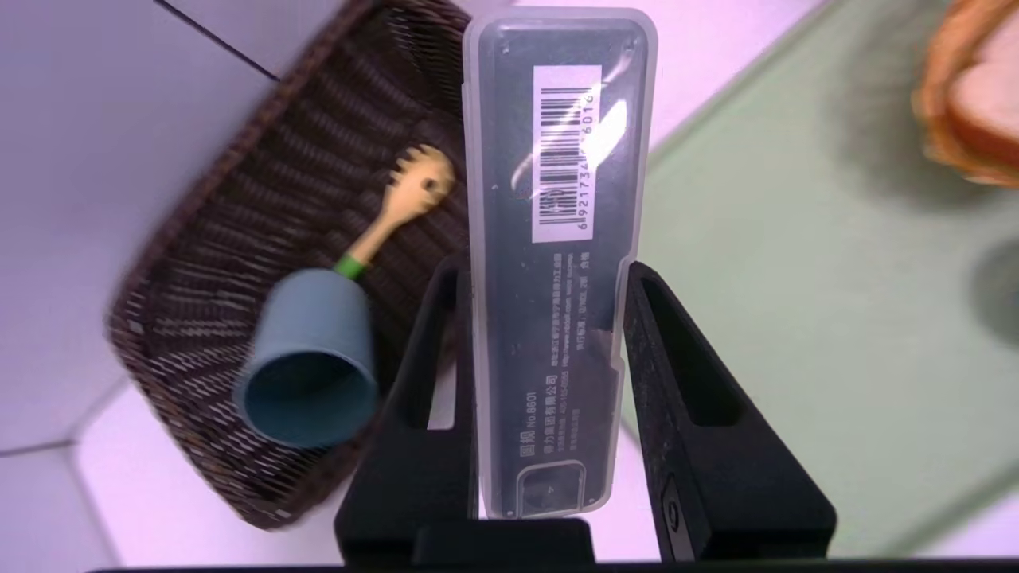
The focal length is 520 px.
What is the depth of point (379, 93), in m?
0.35
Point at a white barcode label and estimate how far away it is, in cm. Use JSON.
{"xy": [568, 84], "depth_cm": 11.5}
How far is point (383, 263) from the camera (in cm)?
38.7
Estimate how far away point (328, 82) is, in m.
0.32
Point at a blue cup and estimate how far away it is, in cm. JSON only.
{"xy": [306, 392], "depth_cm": 35.1}
